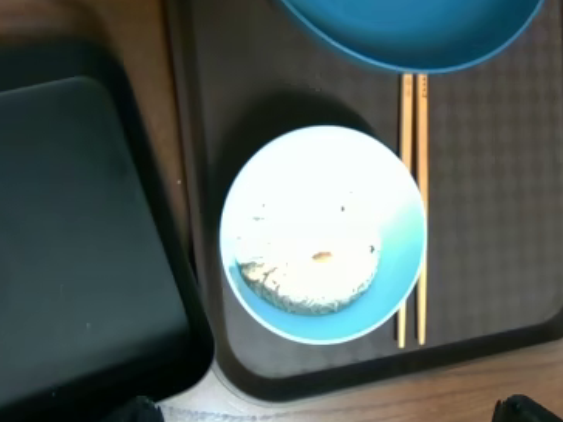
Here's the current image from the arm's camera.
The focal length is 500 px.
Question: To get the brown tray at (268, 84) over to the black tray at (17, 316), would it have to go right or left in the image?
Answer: left

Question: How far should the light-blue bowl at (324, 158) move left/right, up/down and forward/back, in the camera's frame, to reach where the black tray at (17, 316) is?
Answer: left: 0.167 meters, down: 0.089 meters, back: 0.020 meters

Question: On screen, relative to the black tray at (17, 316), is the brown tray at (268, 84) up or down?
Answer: up

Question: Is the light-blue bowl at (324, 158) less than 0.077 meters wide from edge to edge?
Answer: no

